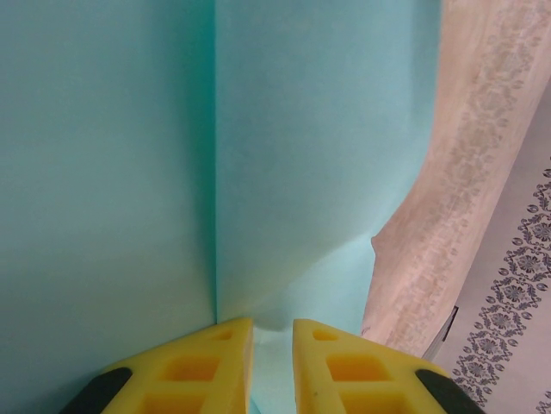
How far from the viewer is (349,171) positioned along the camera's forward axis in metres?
0.10

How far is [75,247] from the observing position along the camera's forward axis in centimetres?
5.2

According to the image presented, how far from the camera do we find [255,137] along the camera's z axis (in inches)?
2.93

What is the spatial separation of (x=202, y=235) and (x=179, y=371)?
0.095 ft

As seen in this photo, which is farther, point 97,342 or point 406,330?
point 406,330

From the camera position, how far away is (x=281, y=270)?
98mm

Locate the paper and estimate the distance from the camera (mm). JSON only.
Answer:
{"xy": [311, 129], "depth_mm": 86}

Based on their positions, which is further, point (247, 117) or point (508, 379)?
point (508, 379)

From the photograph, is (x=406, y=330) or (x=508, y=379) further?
(x=508, y=379)

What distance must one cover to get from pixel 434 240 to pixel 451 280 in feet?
0.71

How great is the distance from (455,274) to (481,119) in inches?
10.29

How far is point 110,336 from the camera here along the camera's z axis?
63 millimetres

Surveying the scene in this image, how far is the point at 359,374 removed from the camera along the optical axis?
7.1 cm

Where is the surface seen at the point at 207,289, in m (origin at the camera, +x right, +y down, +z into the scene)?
(-0.015, 0.019, 0.080)

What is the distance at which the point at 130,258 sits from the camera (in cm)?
6.1

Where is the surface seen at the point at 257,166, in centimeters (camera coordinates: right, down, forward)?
(-0.3, -1.0, 7.8)

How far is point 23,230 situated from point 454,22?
0.515 feet

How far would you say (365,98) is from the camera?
0.321 ft
